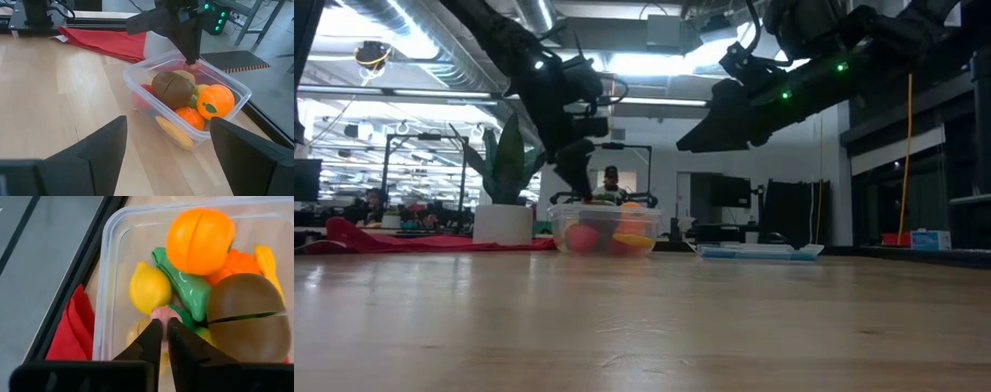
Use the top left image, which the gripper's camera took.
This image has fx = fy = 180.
* **the container at <222, 75> forward offset from the fingertips along the gripper's axis:** 9 inches
* **the container at <222, 75> left or right of hand:** right
